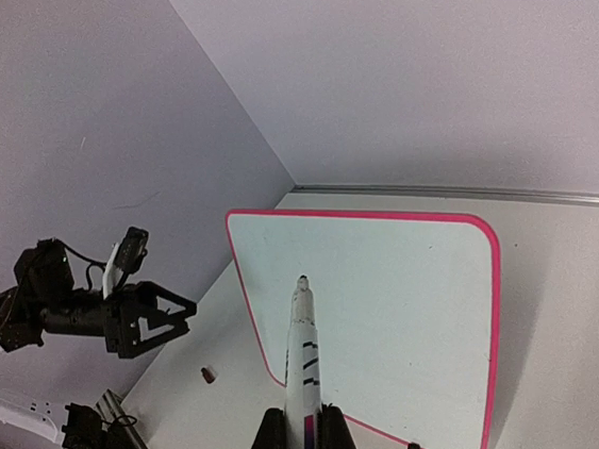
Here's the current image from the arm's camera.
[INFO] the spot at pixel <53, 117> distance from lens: 0.626 metres
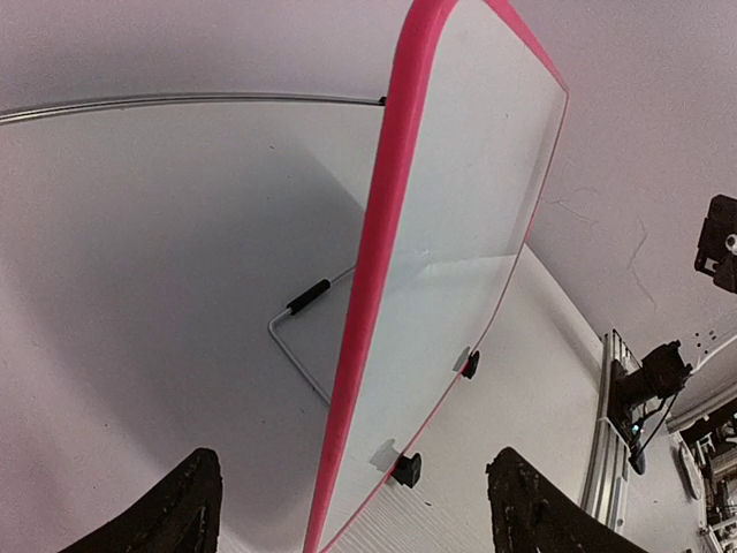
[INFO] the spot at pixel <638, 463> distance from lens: 0.499 metres
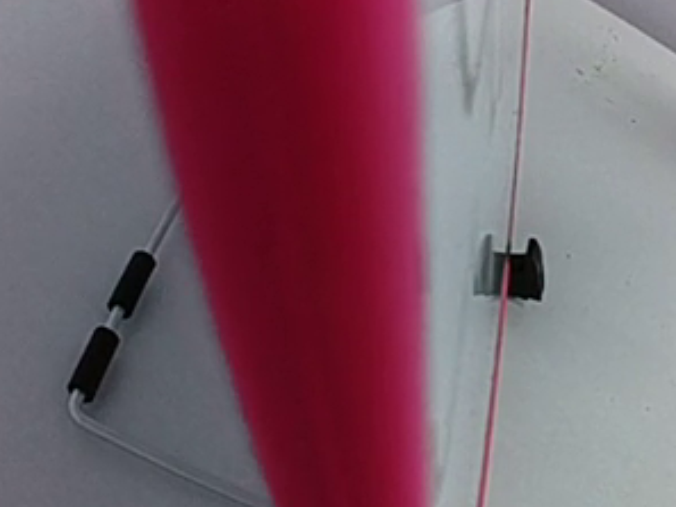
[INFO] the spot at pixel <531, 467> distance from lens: 0.301 metres
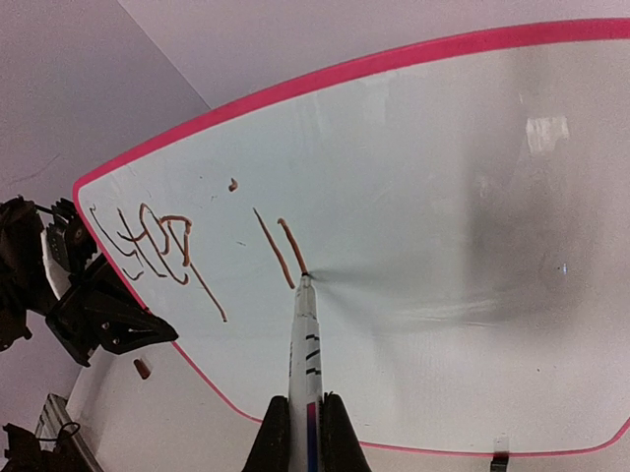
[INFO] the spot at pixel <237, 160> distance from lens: 0.125 metres
